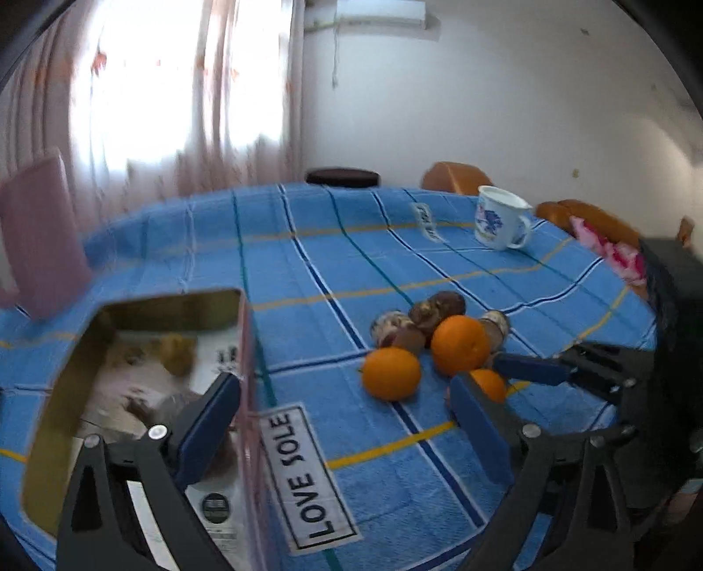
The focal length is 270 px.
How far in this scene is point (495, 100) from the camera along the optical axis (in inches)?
65.03

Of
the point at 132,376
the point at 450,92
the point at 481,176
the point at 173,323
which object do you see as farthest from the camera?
the point at 450,92

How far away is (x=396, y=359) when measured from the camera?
164 mm

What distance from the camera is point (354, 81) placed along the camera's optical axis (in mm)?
1845

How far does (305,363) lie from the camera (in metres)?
0.196

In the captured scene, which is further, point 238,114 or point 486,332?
point 238,114

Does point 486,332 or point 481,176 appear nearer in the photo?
point 486,332

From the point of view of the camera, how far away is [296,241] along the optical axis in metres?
0.371

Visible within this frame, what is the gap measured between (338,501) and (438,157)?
2.594m

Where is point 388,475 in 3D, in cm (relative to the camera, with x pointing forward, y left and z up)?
(12.6, -2.5, -9.8)

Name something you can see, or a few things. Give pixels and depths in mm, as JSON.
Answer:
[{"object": "yellow fruit", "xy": [175, 352], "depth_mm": 170}, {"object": "oranges", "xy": [391, 374], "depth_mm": 160}, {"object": "pink tin", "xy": [243, 352], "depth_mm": 152}, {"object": "blurred dark fruit", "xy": [140, 406], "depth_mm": 142}]

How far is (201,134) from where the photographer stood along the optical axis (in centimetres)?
100.4

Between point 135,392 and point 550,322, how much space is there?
413 mm

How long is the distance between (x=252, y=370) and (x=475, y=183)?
147.9cm

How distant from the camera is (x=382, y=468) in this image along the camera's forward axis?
0.429 feet

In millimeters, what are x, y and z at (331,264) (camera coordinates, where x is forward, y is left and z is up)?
(322, 15, 43)

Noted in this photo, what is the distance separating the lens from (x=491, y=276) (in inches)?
12.67

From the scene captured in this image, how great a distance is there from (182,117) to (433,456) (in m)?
1.497
